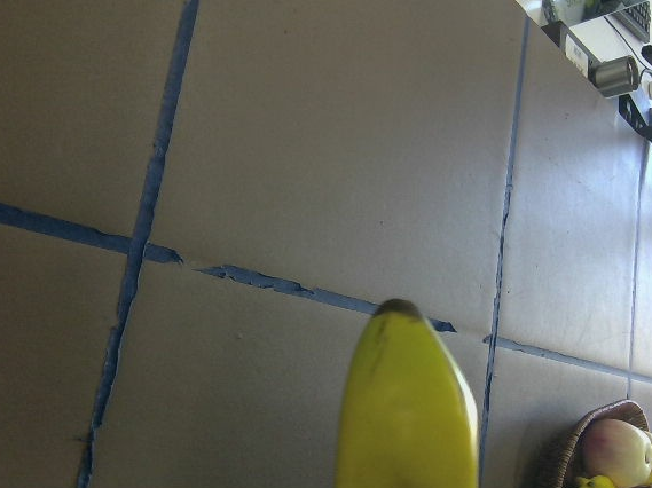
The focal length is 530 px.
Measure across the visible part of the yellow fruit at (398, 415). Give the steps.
Real size ≈ 3.5 cm
Endpoints: (342, 415), (476, 415)
Apparent size = 476 - 342 = 134 px
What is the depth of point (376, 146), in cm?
46.0
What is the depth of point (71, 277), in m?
0.29
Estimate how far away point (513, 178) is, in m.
0.61
